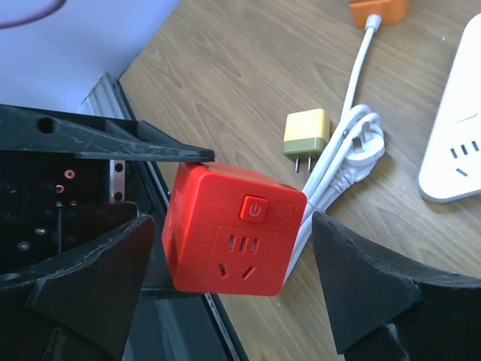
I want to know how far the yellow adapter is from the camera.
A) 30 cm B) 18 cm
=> A
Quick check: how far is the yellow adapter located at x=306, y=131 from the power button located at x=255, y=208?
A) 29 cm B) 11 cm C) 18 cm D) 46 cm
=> C
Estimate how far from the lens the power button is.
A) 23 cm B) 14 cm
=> B
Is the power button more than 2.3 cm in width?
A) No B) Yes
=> A
